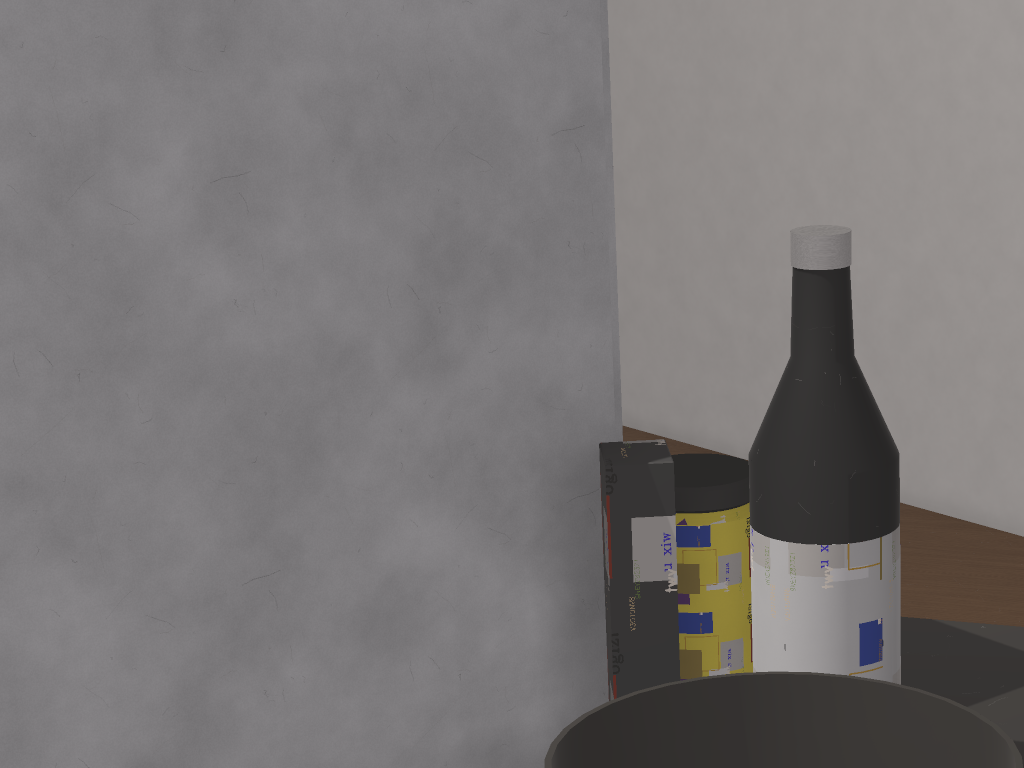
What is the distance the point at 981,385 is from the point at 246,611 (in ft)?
10.547

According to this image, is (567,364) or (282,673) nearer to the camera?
(282,673)

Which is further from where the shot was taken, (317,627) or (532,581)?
(532,581)

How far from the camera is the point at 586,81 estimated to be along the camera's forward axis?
3.775 ft

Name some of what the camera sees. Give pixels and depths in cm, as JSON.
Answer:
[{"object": "box", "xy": [639, 565], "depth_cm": 116.2}]

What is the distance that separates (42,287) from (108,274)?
0.032m

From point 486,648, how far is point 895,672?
0.213 meters

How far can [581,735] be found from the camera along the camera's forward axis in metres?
0.989

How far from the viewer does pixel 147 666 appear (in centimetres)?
105.9

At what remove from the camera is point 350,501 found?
1.110 m

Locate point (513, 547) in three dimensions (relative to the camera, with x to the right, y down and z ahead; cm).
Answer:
(0.1, 8.6, 117.5)

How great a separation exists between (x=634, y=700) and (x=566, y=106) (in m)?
0.317

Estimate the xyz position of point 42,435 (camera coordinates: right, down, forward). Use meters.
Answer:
(-0.212, 0.023, 1.007)

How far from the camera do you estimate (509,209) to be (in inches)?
44.72

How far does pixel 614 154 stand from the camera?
15.989 feet

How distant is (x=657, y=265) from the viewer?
189.95 inches

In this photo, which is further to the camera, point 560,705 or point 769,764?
point 560,705

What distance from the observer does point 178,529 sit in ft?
3.464
